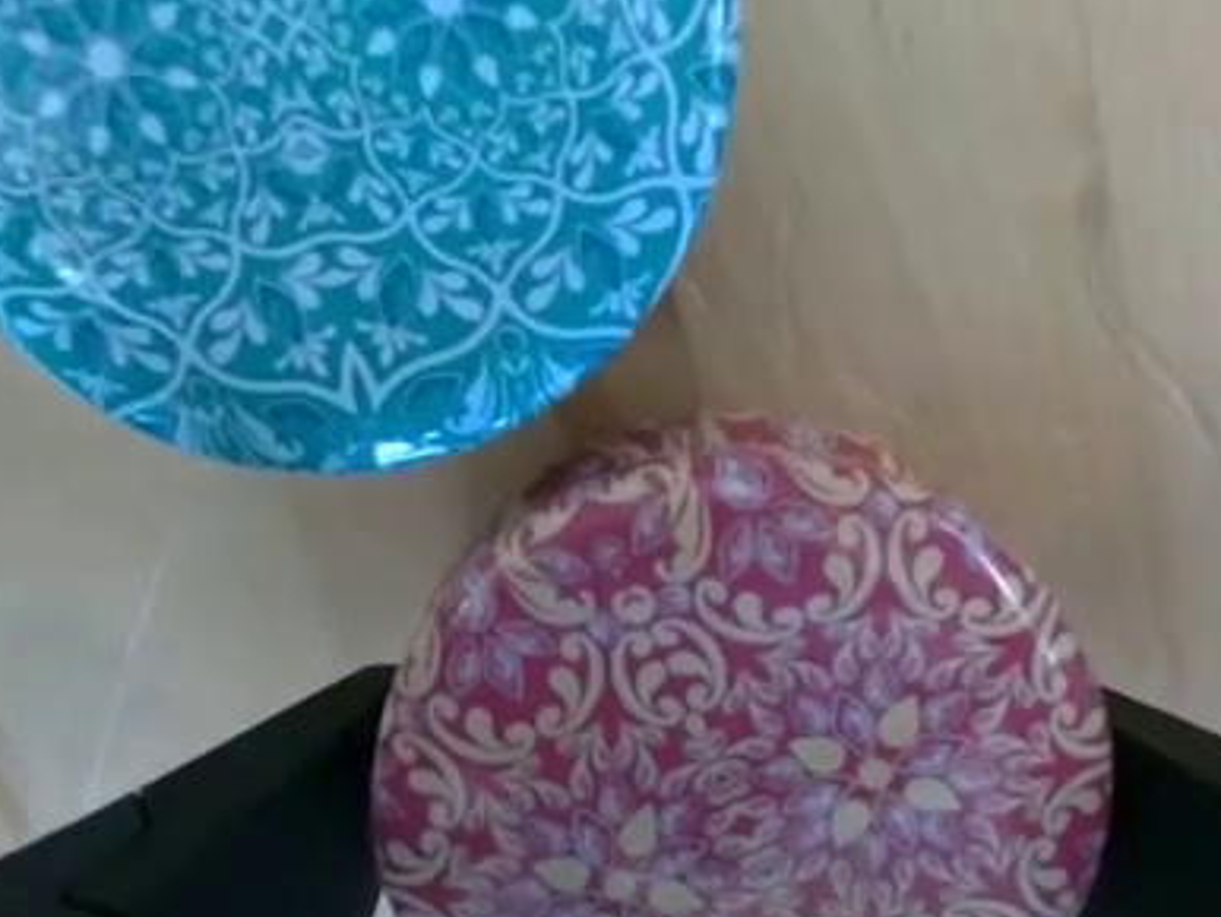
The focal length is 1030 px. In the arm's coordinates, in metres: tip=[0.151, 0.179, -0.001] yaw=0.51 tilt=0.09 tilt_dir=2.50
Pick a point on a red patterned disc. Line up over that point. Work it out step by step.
Red patterned disc: pixel (738, 760)
Spot straight below the gripper: (732, 714)
Error right in the image ≈ -0.001 m
Error up in the image ≈ 0.010 m (measured in the arm's xy plane; from this camera angle, the point appears below the landing spot)
Image right, in the arm's axes = (cos(yaw), sin(yaw)) = (cos(0.51), sin(0.51)) = (0.873, 0.488)
Image up, in the arm's axes = (-sin(yaw), cos(yaw)) = (-0.488, 0.873)
Move = error right × image right + error up × image up = -0.001 × (0.873, 0.488) + 0.010 × (-0.488, 0.873) = (-0.006, 0.008) m
Target = tip + move = (0.151, 0.179) + (-0.006, 0.008) = (0.145, 0.187) m
Length of the move = √((-0.006)² + 0.008²) = 0.010 m
Lined up before the move (within 0.02 m)? 0.010 < 0.02, so yes
